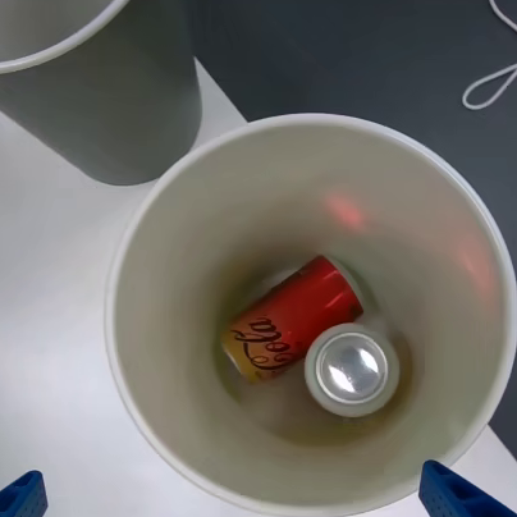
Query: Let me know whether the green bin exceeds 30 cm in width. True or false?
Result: False
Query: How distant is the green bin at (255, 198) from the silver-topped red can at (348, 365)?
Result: 13.1 cm
